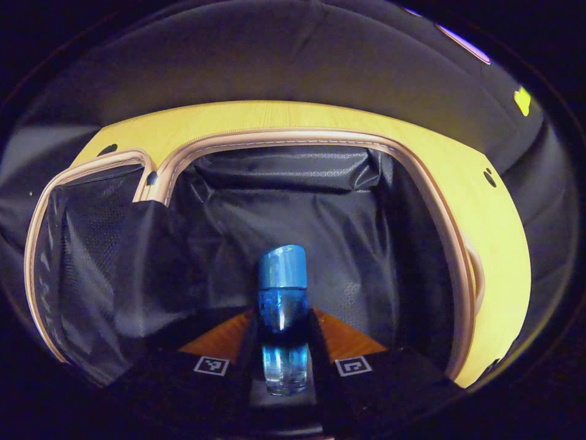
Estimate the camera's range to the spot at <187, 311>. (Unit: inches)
Around 4.3in.
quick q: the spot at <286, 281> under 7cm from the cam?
No.
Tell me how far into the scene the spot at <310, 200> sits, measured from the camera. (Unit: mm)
Around 197mm.
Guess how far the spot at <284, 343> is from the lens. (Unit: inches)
Around 4.3in.
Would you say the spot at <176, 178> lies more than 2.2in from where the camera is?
Yes.
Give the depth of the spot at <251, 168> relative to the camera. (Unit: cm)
Around 17.4cm.
